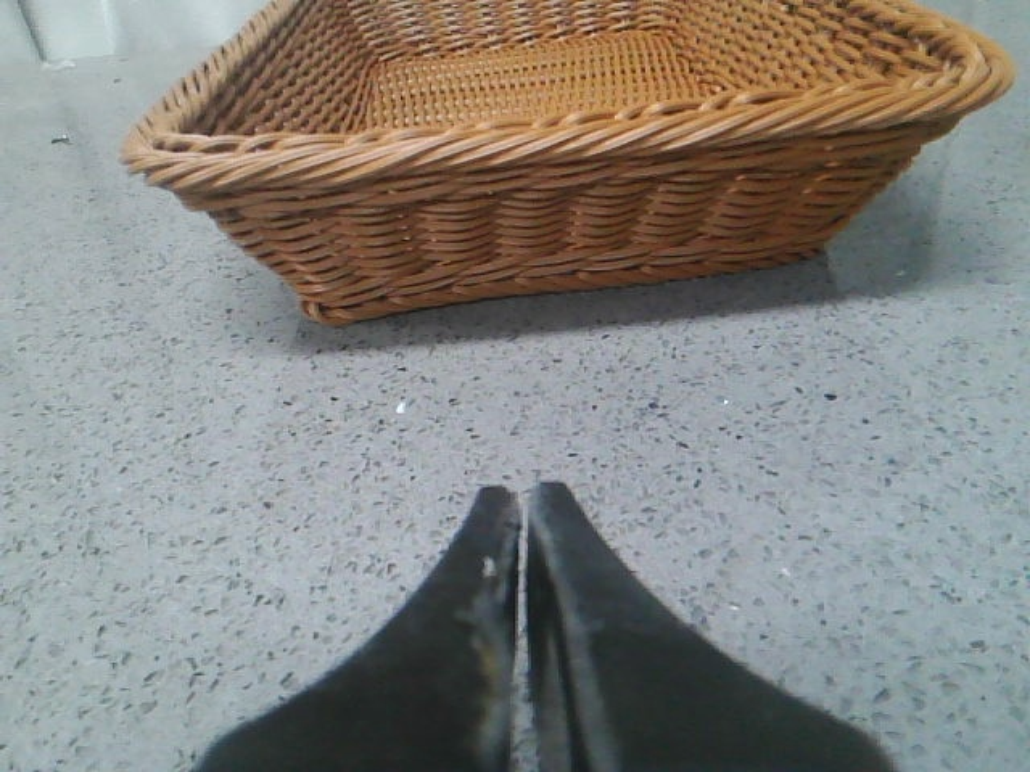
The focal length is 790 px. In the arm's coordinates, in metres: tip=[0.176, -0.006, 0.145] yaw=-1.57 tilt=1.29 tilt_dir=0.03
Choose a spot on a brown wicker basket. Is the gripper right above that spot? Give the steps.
Brown wicker basket: at (564, 179)
Going straight down, the gripper lands at: (525, 729)
Gap right in the picture ~ 0.014 m
Gap up in the picture ~ 0.120 m
Picture right, in the arm's axes = (cos(yaw), sin(yaw)) = (cos(-1.57), sin(-1.57)) = (0.001, -1.000)
Picture up, in the arm's axes = (-sin(yaw), cos(yaw)) = (1.000, 0.001)
Move = gap right * picture right + gap up * picture up = 0.014 * (0.001, -1.000) + 0.120 * (1.000, 0.001) = (0.120, -0.014) m
Goal = tip + move = (0.176, -0.006) + (0.120, -0.014) = (0.296, -0.020) m
Distance to move = sqrt(0.120**2 + (-0.014)**2) = 0.121 m
Lined up (within 0.02 m)? 0.121 >= 0.02, so no
